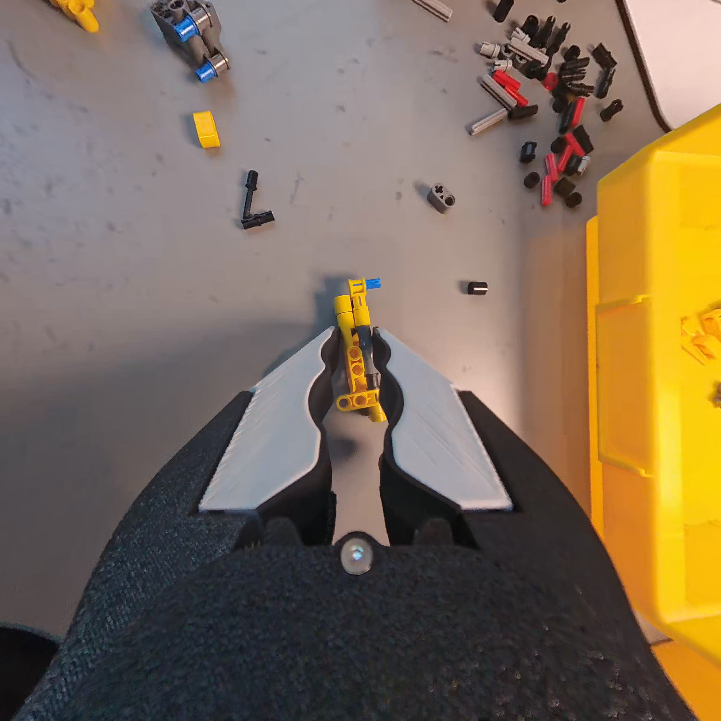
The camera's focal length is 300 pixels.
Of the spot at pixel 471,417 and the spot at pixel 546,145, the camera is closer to the spot at pixel 471,417.
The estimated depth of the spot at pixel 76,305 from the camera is 144 millimetres.
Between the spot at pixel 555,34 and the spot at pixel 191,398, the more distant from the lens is the spot at pixel 555,34.
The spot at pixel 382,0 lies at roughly 164 millimetres from the camera.
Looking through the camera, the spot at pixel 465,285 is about 170 millimetres away.
